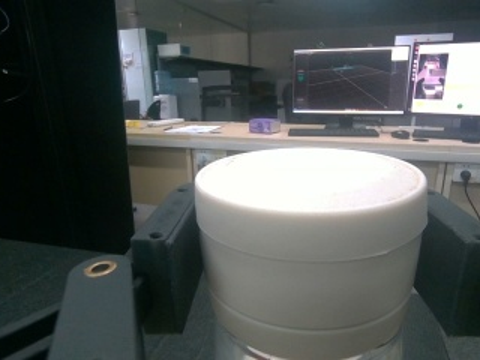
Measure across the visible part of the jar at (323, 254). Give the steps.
Physical span ≈ 4.7 cm
Opposite edges: (203, 254), (417, 254)
Span in the image = 417 − 203 = 214 px
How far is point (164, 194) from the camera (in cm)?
179.1
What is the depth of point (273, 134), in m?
1.670
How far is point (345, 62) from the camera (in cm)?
173.5
